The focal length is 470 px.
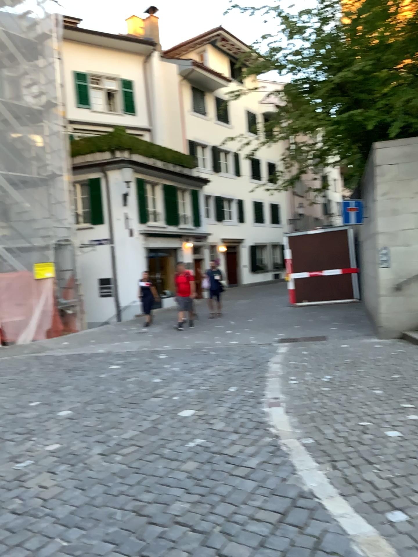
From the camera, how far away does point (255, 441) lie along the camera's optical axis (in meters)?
3.80

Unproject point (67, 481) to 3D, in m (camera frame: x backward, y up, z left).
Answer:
(-3.25, -1.46, 0.98)

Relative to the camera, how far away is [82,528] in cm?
263

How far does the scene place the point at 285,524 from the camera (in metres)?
2.56

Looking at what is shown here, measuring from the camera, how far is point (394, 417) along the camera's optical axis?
400 centimetres

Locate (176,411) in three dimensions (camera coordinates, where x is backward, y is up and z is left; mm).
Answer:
(-4738, -1415, 323)

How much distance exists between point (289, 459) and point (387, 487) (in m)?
0.76

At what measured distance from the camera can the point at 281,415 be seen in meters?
4.39

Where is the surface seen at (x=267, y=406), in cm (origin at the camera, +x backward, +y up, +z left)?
(-468, -135, -60)

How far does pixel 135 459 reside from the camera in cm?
357

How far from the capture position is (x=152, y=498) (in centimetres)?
293

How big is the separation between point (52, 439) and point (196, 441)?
130cm

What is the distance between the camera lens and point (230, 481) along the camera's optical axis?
3111mm

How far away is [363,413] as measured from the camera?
4.19 meters
